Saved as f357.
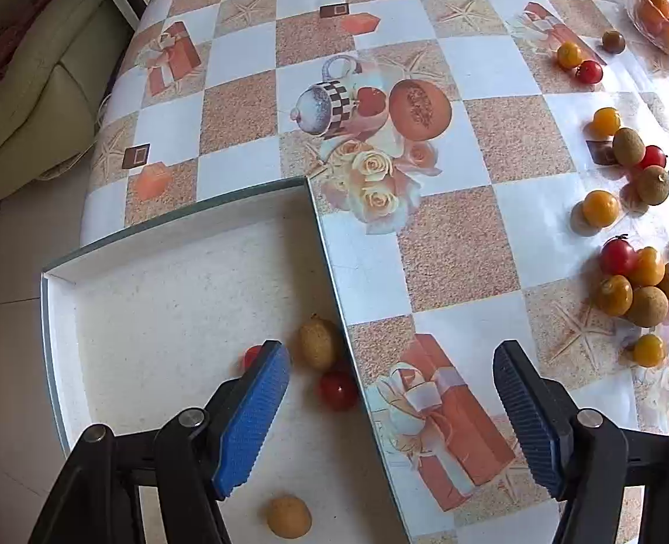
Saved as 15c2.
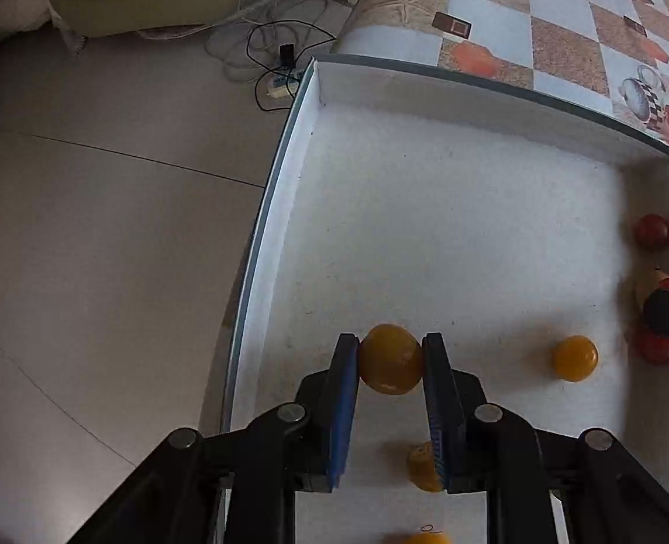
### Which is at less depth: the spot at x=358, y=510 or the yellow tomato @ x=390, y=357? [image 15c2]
the yellow tomato @ x=390, y=357

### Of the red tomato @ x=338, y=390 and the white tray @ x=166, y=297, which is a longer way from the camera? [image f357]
the white tray

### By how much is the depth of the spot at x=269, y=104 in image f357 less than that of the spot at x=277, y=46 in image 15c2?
0.657 m

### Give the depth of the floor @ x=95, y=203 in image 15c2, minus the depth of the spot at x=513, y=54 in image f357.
0.650 m

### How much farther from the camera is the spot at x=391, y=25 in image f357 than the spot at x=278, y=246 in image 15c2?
0.080 m

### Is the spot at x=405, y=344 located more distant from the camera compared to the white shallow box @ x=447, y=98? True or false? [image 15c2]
false

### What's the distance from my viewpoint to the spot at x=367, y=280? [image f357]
0.200 m

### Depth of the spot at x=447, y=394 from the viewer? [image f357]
0.180 m

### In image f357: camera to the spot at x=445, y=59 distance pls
0.223 m

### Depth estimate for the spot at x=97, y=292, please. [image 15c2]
0.809 m

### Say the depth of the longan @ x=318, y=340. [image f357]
0.172 m

